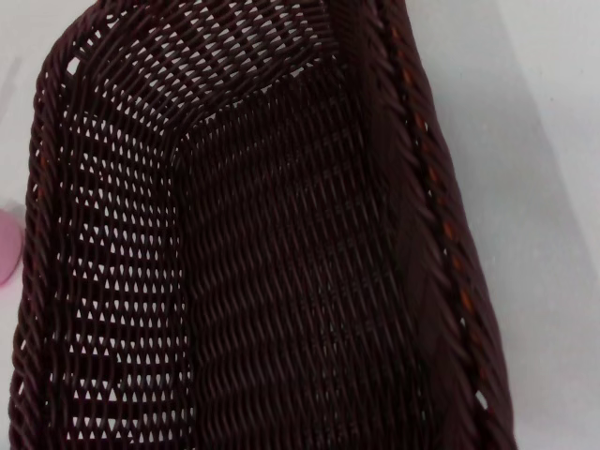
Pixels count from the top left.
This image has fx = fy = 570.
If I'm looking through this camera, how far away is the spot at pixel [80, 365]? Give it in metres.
0.267
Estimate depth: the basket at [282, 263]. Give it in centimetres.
31.0
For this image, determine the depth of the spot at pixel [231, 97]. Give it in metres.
0.367
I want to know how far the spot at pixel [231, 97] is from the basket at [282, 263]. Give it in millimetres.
124
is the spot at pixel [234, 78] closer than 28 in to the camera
yes
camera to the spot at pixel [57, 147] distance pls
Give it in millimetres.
305
